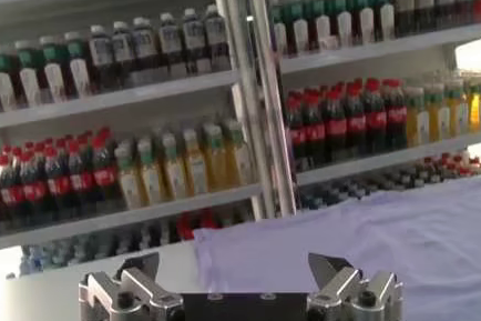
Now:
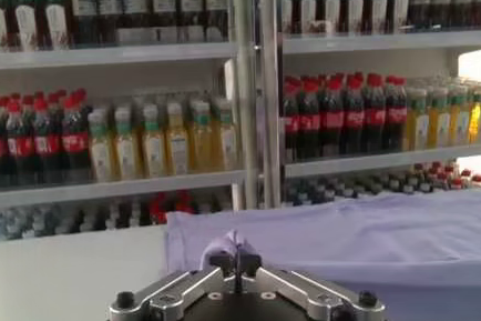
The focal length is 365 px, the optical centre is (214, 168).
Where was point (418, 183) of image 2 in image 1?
[428, 176]
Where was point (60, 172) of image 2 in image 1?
[94, 205]
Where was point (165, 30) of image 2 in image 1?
[175, 67]
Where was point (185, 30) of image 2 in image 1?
[193, 65]
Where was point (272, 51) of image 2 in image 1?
[270, 73]
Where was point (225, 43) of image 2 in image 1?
[229, 71]
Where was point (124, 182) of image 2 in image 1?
[152, 207]
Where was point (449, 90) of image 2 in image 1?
[445, 85]
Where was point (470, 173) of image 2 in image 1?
[479, 160]
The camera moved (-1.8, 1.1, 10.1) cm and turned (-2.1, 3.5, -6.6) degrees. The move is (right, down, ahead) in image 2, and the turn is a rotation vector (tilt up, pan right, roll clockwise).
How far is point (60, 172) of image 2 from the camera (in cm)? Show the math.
Same point in image 1: (94, 205)
Lens distortion: small
Corrected for the turn = (94, 205) rotated by (2.1, -3.5, 6.6) degrees = (66, 177)
Parallax in x = 66 − 60 = 6 px, too small to triangulate
Estimated depth ≈ 100.7 cm
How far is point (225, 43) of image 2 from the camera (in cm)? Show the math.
Same point in image 1: (229, 71)
Lens distortion: small
Corrected for the turn = (229, 71) rotated by (2.1, -3.5, 6.6) degrees = (219, 58)
Parallax in y = 58 − 43 = 15 px
Pixels from centre = 58 − 168 = -110 px
Depth = (focal length × move down − pixels from centre × move ahead) / parallax = (365 × 1.1 − (-110) × 10.1) / 15 = (401.5 − (-1111)) / 15 = 1512.5 / 15 = 100.8 cm
